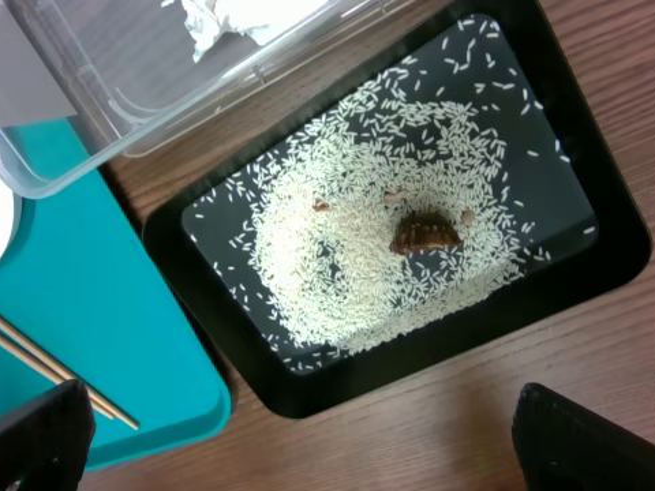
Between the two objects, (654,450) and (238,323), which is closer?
(654,450)

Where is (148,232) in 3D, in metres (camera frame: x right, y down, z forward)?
(-0.126, -0.009, 0.303)

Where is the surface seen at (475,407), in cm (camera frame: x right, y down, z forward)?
(11.6, 12.7, 35.5)

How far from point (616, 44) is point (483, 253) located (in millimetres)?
140

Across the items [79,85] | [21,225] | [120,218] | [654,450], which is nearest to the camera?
[654,450]

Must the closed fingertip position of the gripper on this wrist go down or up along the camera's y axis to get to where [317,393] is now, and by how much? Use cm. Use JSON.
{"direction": "down", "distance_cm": 8.2}

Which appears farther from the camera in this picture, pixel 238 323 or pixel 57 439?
pixel 238 323

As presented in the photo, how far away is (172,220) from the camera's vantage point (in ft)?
1.052

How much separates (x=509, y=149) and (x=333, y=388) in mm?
212

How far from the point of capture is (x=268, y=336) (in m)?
0.352

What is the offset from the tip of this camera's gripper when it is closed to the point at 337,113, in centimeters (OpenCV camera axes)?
(1.2, -11.9, 19.0)

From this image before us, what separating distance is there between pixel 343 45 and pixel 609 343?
0.273m

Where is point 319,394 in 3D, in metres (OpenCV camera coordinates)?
(-0.006, 0.117, 0.347)

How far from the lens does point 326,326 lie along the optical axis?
0.342 meters

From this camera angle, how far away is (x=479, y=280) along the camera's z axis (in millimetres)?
314

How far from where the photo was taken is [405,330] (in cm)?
33.5

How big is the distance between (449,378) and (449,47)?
9.32 inches

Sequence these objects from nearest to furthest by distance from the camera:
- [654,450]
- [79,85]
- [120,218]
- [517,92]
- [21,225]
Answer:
[654,450]
[517,92]
[79,85]
[120,218]
[21,225]

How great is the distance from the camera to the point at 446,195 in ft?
0.968

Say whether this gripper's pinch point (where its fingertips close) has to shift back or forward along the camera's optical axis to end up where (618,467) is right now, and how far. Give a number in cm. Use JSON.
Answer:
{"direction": "back", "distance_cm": 2.7}

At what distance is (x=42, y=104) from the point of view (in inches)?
10.03

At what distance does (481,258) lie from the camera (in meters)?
0.308

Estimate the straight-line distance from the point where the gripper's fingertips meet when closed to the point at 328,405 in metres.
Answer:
0.255

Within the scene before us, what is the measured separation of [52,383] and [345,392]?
28.3cm

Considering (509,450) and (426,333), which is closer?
(426,333)

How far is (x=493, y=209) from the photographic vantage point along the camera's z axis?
295 mm

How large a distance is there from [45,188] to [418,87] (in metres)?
0.218
